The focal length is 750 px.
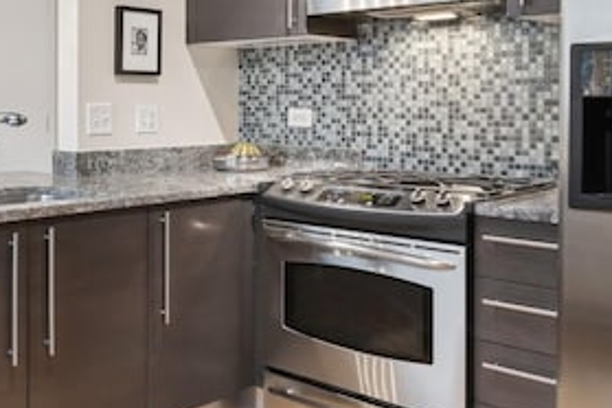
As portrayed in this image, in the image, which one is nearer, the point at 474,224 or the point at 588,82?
the point at 588,82

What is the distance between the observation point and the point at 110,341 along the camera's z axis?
2.35m

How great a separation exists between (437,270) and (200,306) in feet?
2.71

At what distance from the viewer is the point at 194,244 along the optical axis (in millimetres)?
2595

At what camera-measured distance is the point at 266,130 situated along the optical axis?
351 cm

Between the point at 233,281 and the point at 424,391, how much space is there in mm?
748

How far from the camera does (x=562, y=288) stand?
1.98m

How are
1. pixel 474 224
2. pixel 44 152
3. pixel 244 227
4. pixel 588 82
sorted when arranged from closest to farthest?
pixel 588 82, pixel 474 224, pixel 244 227, pixel 44 152

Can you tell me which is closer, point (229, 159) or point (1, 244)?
point (1, 244)

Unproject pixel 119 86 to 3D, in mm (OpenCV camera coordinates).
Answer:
(-765, -479, 2969)

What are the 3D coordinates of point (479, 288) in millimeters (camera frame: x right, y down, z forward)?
(486, 234, 2329)

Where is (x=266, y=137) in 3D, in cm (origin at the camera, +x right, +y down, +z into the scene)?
(-19, -32, 352)

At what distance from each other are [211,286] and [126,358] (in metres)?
0.42

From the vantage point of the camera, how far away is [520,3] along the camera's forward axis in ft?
7.84

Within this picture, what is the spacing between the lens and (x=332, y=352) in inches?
104

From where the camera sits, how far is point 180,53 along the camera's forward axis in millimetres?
3233

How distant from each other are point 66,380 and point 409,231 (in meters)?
1.13

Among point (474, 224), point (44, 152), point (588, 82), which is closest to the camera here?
point (588, 82)

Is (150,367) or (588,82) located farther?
(150,367)

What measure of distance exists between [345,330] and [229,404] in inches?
26.1

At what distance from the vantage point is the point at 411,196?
244 cm

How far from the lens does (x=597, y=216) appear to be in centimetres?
190

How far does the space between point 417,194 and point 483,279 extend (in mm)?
319
